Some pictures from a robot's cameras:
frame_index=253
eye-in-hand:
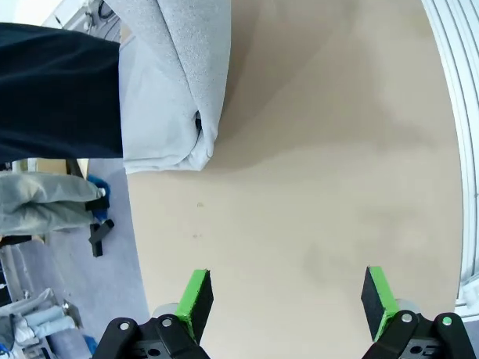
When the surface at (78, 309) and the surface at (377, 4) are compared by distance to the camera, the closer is the surface at (377, 4).
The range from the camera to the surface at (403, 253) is 32.2 centimeters.
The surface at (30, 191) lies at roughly 152.4 centimeters from the camera.
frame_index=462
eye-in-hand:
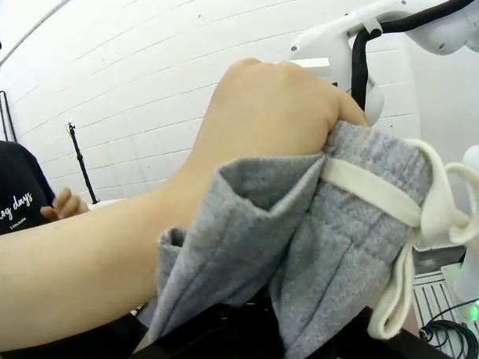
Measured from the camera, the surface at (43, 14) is 171.7 centimeters away.
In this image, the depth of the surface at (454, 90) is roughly 123.5 centimeters.
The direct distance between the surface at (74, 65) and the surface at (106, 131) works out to 62.5 centimeters.
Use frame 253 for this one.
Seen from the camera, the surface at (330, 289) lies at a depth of 37.3 centimeters.
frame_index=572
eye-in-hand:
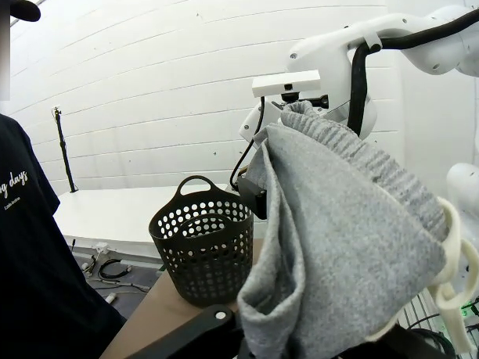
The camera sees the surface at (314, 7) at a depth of 144.1 centimeters.
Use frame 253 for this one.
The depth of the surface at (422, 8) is 27.4 centimeters.
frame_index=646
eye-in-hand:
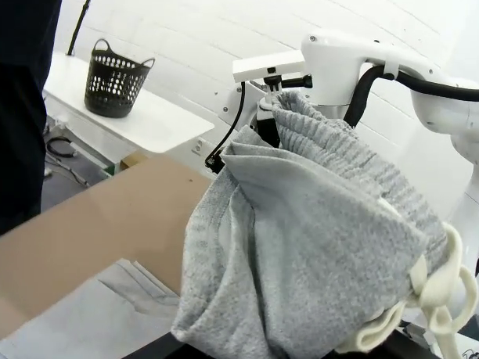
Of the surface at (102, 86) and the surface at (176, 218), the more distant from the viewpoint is the surface at (102, 86).
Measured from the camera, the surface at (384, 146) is 157.8 centimeters away.
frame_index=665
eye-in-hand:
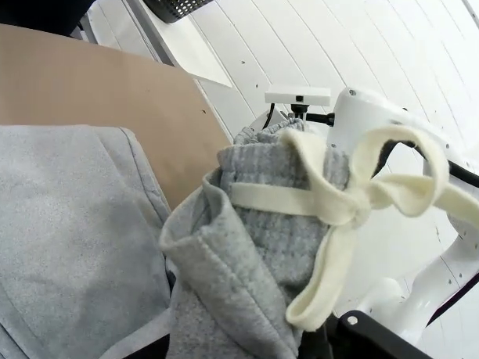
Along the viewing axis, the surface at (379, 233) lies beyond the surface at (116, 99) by 123.5 centimeters.
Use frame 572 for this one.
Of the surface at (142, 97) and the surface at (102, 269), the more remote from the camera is the surface at (102, 269).
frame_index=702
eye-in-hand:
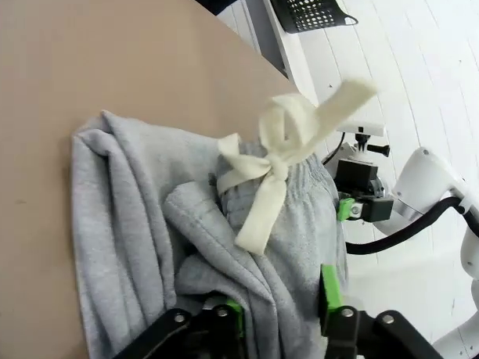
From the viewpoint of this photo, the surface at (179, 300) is 11.7 centimeters away.
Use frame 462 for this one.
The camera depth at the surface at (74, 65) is 183.0 centimeters.
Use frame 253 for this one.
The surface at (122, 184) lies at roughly 187.2 centimeters from the camera.
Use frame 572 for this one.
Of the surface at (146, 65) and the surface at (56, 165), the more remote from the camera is the surface at (56, 165).
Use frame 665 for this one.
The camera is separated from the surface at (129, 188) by 31.3 centimeters.
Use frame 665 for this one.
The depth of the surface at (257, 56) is 155.7 centimeters.
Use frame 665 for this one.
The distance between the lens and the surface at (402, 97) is 151.3 centimeters.
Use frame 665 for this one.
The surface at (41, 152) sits 22.0 centimeters from the camera.
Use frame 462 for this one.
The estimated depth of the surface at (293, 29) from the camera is 148.2 centimeters.
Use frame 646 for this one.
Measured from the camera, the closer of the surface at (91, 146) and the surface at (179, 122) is the surface at (179, 122).
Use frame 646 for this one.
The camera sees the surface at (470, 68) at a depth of 126.1 centimeters.
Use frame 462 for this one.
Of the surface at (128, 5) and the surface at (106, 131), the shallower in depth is the surface at (128, 5).
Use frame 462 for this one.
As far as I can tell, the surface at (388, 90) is 143.1 centimeters from the camera.
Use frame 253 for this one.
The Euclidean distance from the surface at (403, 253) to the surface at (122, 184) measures 186.3 centimeters.
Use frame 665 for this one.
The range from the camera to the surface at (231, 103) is 164.2 centimeters.
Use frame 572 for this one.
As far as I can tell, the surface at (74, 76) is 179.2 centimeters from the camera.
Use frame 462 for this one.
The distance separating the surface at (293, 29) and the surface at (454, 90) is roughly 101.5 centimeters.
